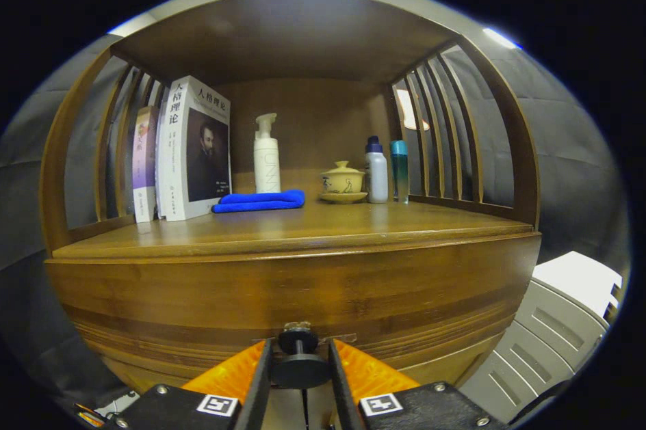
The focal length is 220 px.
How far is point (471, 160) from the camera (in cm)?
22.7
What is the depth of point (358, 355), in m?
0.114
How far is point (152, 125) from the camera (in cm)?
25.8
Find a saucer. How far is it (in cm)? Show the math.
Location: (334, 197)
Edges: (320, 198), (365, 197)
Apparent size = √((365 - 320)² + (198 - 197)²) = 45 px
True size ≈ 7.7 cm
Depth = focal length · true size / apparent size = 220 · 7.7 / 45 = 37.6 cm
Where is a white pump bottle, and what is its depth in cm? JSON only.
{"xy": [267, 165], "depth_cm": 34.9}
